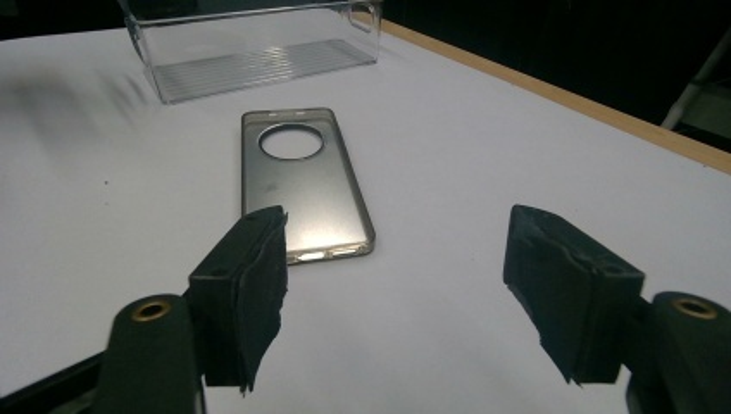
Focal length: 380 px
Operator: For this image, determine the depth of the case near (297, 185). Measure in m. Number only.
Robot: 0.272
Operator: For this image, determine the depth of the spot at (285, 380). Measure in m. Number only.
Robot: 0.168
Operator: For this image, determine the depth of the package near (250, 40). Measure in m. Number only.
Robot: 0.362
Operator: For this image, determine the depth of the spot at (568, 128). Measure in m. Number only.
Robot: 0.362
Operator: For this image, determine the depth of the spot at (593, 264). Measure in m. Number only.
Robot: 0.068
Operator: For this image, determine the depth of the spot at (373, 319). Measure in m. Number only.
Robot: 0.193
